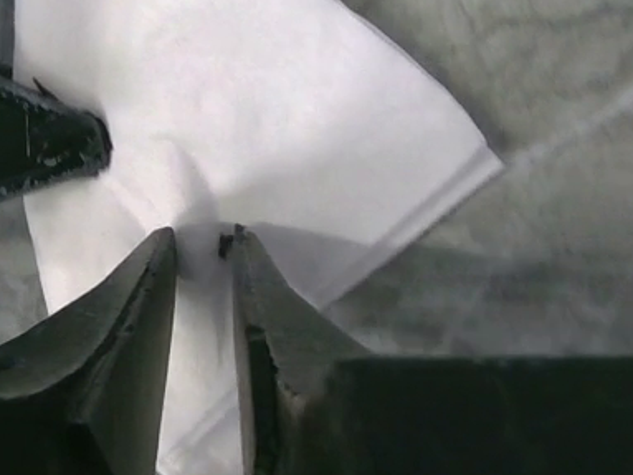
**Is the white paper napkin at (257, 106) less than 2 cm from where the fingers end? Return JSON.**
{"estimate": false}

